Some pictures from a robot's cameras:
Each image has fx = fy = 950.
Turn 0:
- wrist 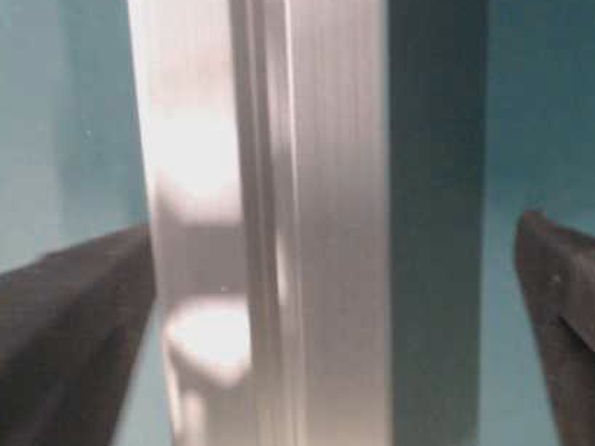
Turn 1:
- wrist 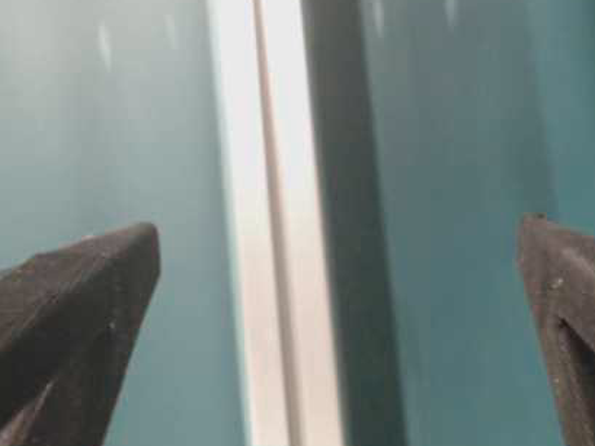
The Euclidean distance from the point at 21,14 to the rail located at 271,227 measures 15.3 cm.
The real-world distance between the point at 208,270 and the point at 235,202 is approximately 3.0 cm.
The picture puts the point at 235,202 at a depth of 39.2 cm.
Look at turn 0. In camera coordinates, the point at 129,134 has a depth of 17.3 cm.
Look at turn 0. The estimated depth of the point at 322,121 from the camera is 10.9 cm.
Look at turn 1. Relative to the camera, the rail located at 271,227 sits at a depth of 38.6 cm.
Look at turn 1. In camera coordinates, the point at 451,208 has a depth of 38.2 cm.
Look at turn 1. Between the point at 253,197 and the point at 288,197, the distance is 1.4 cm.
